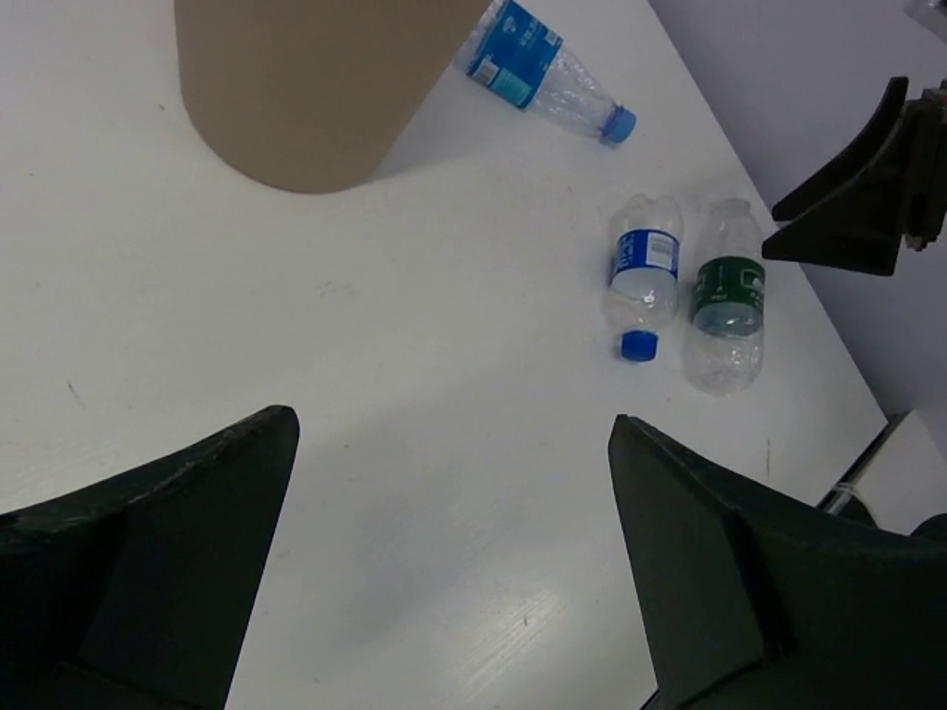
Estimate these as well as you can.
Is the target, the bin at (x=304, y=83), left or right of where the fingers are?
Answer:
It's left for the bin at (x=304, y=83).
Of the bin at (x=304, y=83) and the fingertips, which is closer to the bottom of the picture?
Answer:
The fingertips are closer to the bottom edge than the bin at (x=304, y=83).
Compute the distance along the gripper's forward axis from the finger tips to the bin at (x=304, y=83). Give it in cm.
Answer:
Approx. 23.5 centimeters.
